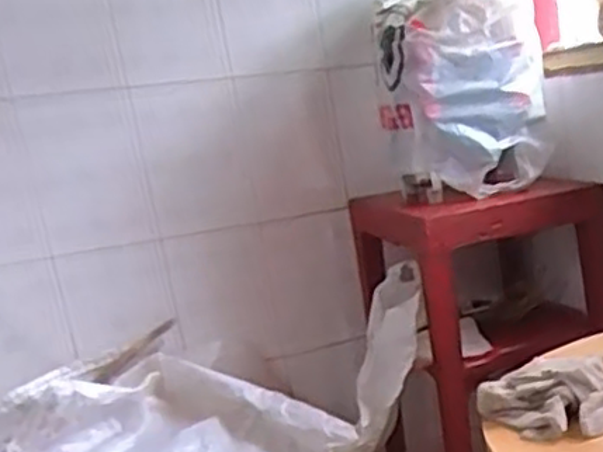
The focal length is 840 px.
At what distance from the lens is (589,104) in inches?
66.05

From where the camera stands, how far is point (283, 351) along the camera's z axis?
1.988 m

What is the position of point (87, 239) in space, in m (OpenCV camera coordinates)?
(-0.426, 0.035, 1.920)

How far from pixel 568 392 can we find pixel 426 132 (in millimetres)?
831

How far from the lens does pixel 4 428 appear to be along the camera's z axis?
5.828 ft

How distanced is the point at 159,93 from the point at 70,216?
1.024 ft

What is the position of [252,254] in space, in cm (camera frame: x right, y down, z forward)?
(-10.2, 6.9, 200.4)

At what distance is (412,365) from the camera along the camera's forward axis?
154.1cm

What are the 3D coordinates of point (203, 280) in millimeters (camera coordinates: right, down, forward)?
(-207, 125, 1977)

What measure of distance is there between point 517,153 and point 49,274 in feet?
3.264

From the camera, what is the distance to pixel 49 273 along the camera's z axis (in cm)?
190.5

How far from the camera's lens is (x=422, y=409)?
1947 mm

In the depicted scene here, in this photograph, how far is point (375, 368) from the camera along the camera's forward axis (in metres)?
1.591

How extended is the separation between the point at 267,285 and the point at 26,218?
498 millimetres

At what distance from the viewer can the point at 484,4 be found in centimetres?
161.7

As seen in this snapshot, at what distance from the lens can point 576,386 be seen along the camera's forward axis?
84.5cm
